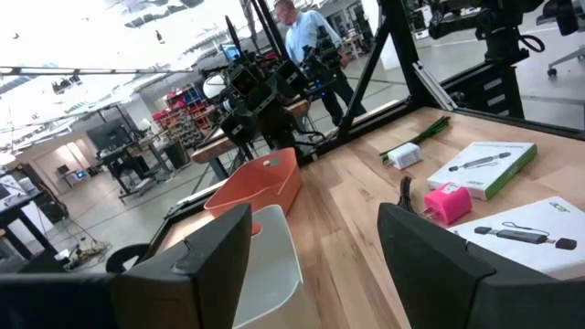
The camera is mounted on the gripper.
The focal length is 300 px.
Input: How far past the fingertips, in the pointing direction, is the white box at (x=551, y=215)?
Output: 15.3 cm
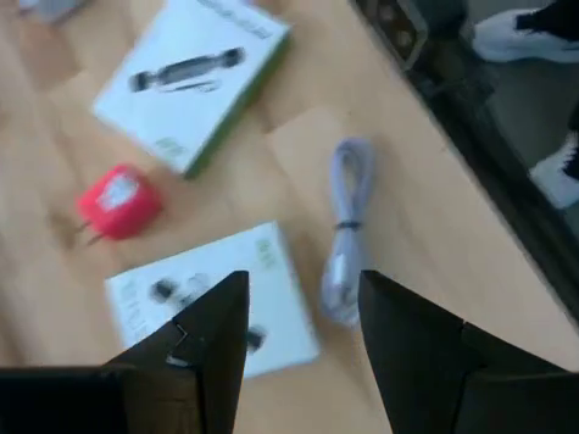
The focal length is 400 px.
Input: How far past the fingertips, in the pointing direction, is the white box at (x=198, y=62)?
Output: 18.7 cm
